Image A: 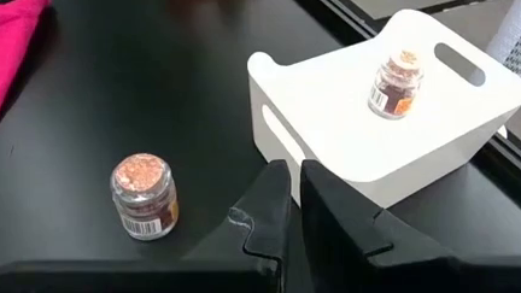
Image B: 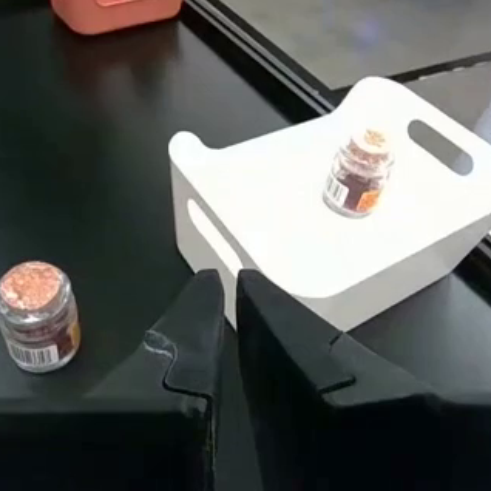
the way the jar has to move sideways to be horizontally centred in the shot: right.
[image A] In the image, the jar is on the left.
